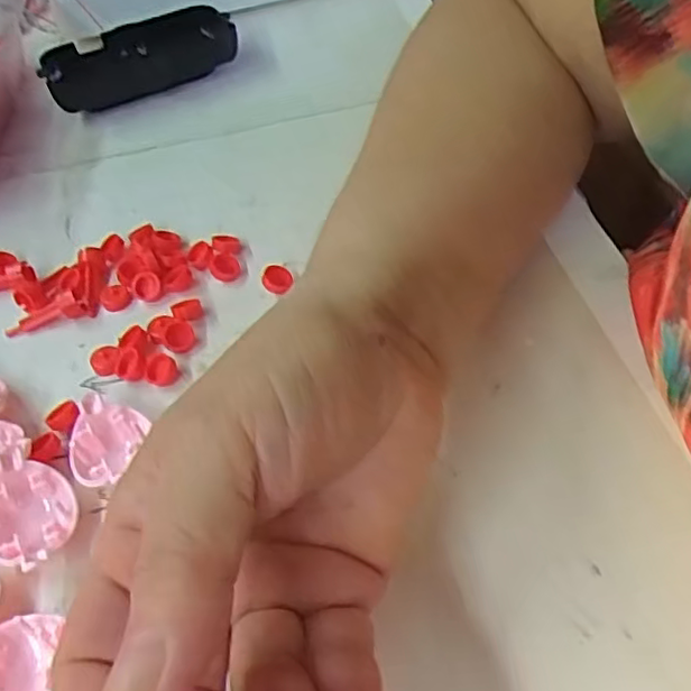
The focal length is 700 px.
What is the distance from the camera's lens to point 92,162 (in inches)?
14.72

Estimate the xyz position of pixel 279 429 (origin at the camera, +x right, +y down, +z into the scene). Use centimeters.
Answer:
(-1.4, 1.8, 15.1)

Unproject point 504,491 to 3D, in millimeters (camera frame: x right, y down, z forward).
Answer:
(52, 48, 227)

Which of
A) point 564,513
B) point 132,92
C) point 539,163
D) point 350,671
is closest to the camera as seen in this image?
point 350,671

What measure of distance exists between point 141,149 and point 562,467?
0.28m

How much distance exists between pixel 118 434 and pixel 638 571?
0.18m

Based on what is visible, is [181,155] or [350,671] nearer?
[350,671]

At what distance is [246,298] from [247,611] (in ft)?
0.50

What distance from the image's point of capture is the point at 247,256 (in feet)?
1.03

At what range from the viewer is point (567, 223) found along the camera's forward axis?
0.972 ft

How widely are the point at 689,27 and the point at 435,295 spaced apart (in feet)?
0.37

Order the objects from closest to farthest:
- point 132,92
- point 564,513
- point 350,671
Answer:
1. point 350,671
2. point 564,513
3. point 132,92

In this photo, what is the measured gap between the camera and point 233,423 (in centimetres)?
14.9

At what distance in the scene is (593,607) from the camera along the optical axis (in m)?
0.20

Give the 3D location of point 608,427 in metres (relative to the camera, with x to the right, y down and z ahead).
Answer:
(0.091, 0.029, 0.242)

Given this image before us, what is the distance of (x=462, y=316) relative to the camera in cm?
21.3

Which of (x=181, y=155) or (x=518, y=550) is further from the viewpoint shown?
(x=181, y=155)

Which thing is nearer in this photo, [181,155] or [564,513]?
[564,513]

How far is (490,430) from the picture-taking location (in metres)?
0.24

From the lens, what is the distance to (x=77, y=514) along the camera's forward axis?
231 millimetres

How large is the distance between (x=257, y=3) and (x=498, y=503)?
39.0 cm

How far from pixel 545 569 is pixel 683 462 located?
6.2 cm

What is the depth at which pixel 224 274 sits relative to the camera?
0.983 ft
